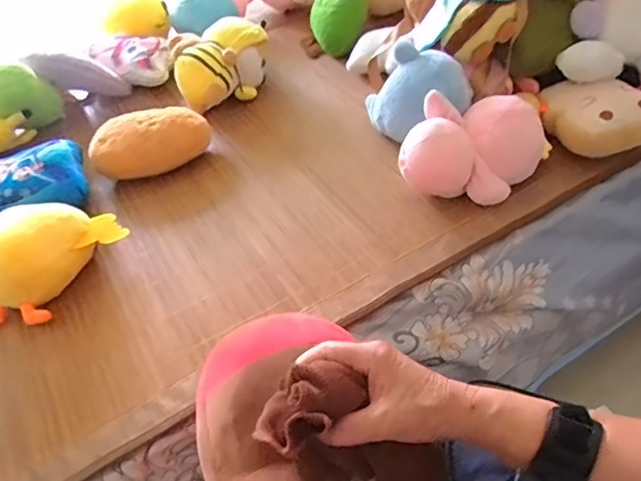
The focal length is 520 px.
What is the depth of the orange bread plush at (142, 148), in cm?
91.3
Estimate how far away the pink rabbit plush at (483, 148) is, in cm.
79.2
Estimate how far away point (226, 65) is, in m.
0.979
